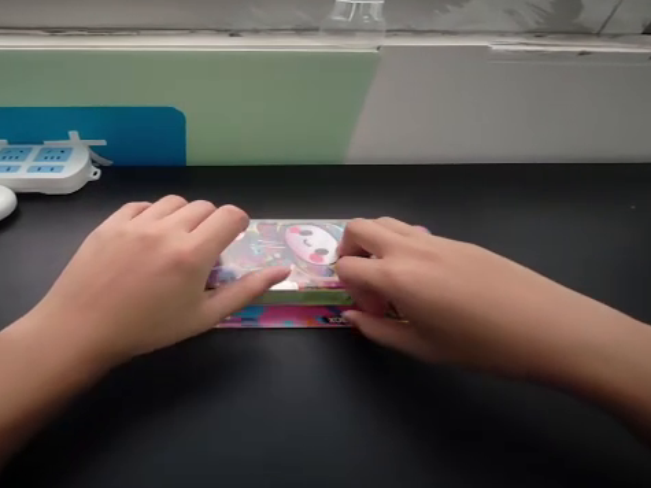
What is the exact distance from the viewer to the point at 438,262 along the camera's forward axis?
0.264 meters

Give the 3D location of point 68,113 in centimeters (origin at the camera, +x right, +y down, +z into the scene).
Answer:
(-25.7, -16.8, 37.0)

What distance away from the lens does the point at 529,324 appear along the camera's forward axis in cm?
24.1

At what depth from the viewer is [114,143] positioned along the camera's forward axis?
0.414 meters

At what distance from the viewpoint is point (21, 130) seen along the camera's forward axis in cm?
37.1

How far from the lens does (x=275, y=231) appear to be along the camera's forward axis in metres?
0.348

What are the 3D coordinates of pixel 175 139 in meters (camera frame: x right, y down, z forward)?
(-0.156, -0.142, 0.427)

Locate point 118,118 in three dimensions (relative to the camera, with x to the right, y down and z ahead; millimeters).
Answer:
(-208, -164, 390)

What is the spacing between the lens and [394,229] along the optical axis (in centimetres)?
29.4

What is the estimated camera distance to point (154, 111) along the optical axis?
1.286 feet

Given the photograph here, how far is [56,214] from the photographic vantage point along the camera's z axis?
365 millimetres

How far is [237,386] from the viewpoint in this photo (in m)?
0.323
